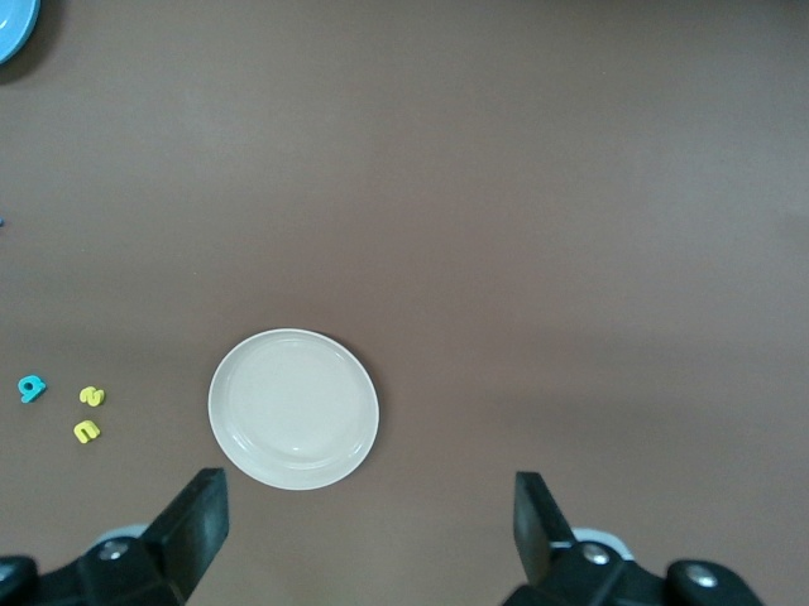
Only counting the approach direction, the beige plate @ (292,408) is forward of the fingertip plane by 0.413 m.
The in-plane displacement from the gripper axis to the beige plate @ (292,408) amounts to 0.123 m to the left and 0.113 m down.
